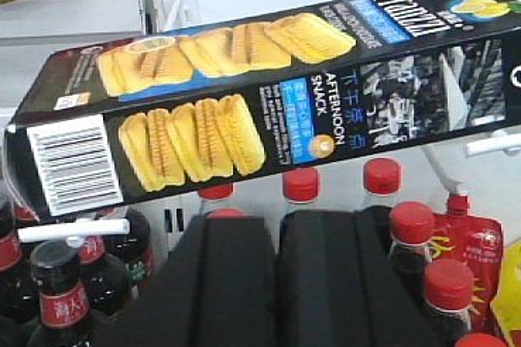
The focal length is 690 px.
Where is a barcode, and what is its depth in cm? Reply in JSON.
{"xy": [71, 150], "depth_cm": 24.1}
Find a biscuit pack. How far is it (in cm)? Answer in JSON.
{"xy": [146, 117], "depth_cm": 24.1}
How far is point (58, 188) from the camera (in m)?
0.244
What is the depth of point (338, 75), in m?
0.243
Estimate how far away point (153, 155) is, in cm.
24.5
